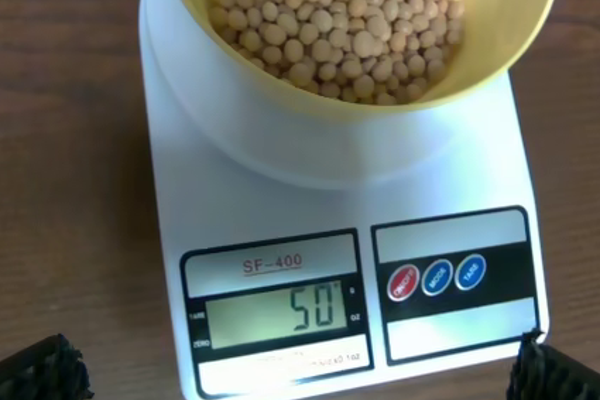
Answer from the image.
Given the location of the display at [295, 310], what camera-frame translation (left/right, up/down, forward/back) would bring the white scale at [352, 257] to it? 2.2 centimetres left, 1.9 centimetres down, 0.4 centimetres back
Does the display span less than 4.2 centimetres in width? yes
